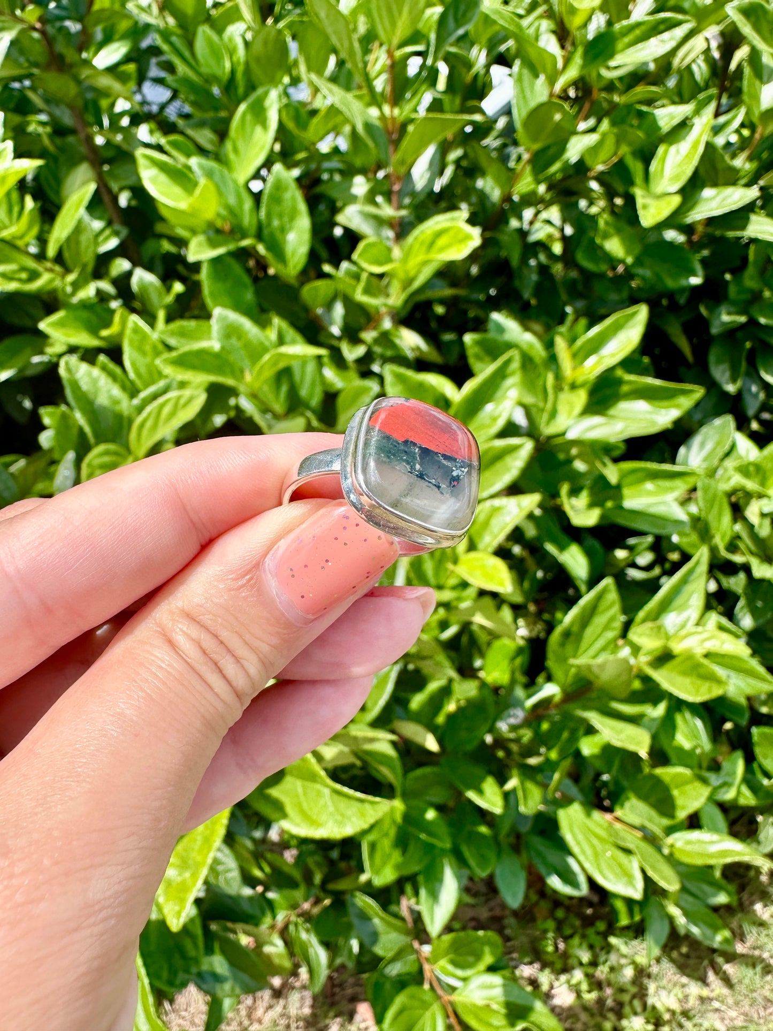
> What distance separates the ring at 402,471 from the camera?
About 4.5 inches.
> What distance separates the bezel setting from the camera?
About 4.5 inches.
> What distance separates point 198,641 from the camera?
About 5.1 inches.
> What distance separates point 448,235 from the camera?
About 6.3 inches.
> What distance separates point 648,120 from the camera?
About 6.6 inches.
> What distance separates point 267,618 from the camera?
About 5.2 inches.
